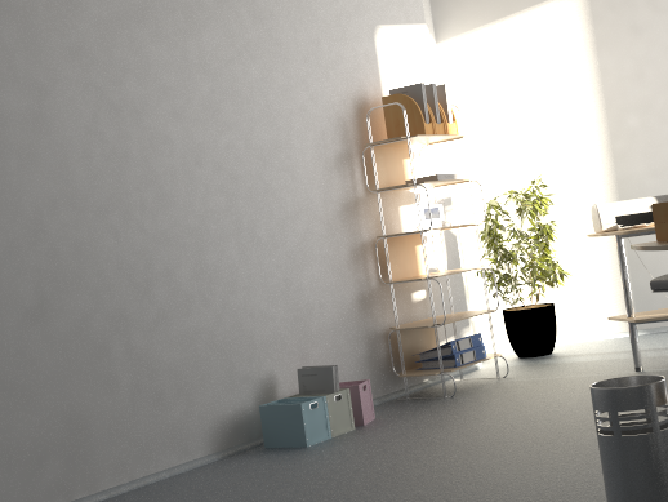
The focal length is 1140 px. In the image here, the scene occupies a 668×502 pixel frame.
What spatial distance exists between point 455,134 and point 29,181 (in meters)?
2.64

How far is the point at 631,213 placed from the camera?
6041 millimetres

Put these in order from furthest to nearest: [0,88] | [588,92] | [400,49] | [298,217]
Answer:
[588,92] → [400,49] → [298,217] → [0,88]

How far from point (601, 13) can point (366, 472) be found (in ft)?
14.4

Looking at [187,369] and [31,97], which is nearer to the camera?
[31,97]

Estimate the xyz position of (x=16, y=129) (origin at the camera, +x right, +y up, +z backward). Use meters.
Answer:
(-1.23, 0.47, -4.43)

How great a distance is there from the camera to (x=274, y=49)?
5762 mm

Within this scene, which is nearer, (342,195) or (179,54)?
(179,54)

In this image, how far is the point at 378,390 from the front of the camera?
6154 millimetres

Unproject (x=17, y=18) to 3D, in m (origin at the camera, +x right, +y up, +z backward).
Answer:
(-1.25, 0.91, -4.49)

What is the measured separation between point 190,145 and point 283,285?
873mm

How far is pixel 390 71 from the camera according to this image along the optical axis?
6.60 metres

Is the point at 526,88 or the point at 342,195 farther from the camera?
the point at 526,88

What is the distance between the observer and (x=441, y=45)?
7.77 m

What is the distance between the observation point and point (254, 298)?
5.43 metres

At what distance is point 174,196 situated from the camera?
5.08 m

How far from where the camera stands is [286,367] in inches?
219

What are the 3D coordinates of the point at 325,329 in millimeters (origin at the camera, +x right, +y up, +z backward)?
(-42, -399, -5841)

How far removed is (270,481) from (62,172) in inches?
58.1

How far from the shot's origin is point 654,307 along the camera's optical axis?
7.58 metres

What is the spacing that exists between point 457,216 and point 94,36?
10.4 feet

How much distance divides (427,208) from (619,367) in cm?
134

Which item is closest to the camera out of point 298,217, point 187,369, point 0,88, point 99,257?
point 0,88
